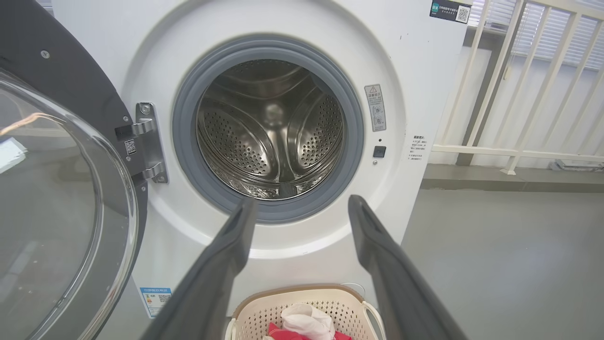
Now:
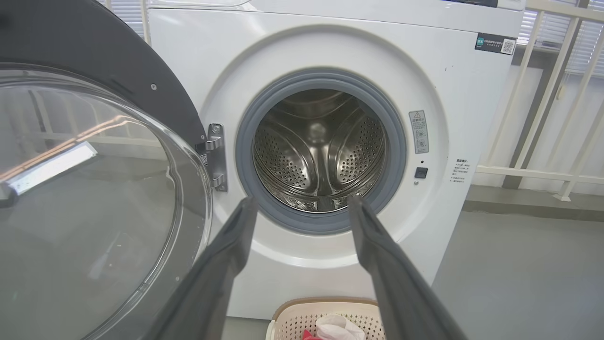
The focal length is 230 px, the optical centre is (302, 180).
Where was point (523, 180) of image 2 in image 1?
[474, 157]
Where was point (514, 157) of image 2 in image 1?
[466, 135]
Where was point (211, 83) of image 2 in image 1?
[133, 53]
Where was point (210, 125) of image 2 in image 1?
[138, 105]
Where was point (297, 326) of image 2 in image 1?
[261, 319]
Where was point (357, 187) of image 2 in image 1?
[320, 171]
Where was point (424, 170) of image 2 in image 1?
[383, 148]
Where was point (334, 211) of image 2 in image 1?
[296, 196]
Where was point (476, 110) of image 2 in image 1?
[432, 82]
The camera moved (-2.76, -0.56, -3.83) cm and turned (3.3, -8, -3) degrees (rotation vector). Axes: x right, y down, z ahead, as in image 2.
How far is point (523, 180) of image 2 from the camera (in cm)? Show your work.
Match in image 1: (474, 157)
Lens distortion: too large to triangulate
Estimated depth ≈ 132.0 cm
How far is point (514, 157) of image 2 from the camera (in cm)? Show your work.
Match in image 1: (466, 135)
Lens distortion: too large to triangulate
Estimated depth ≈ 127.8 cm
